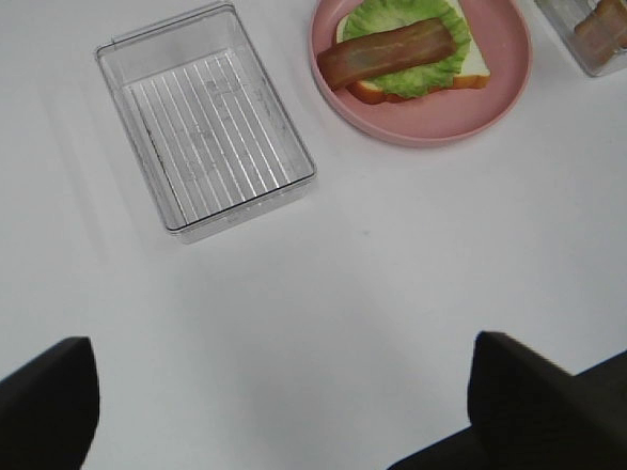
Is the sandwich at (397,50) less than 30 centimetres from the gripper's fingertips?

no

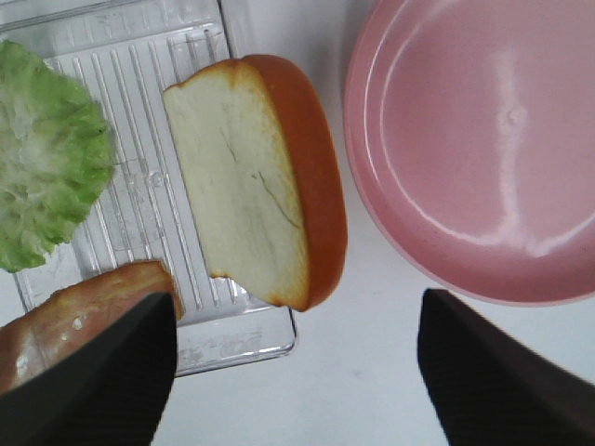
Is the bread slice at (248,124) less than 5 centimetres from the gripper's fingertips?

no

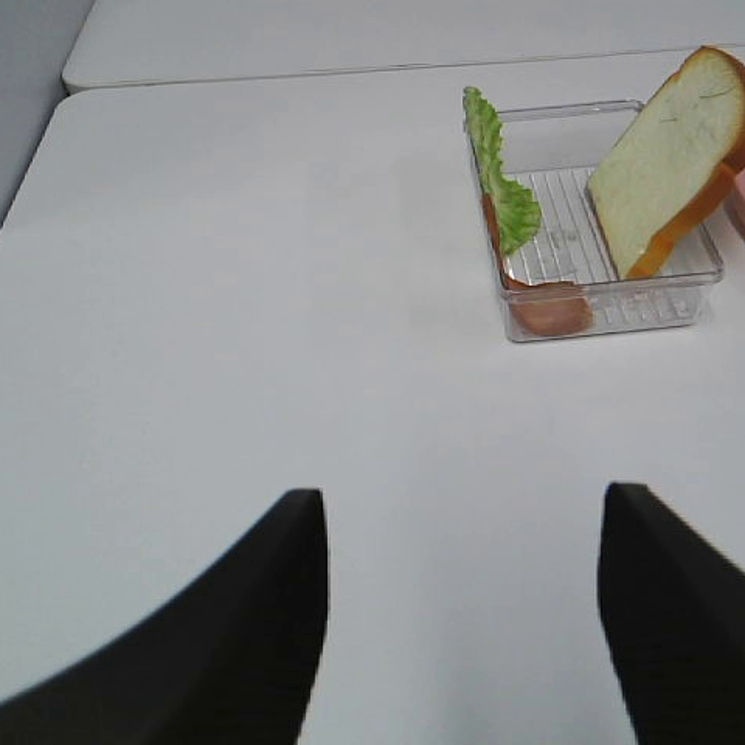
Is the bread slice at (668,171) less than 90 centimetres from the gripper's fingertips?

yes

